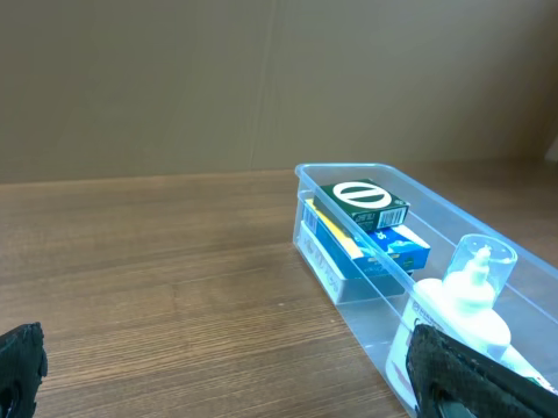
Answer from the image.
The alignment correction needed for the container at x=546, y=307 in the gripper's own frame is 9.5 inches to the right and 4.7 inches down.
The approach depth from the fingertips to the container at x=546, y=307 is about 6.0 inches.
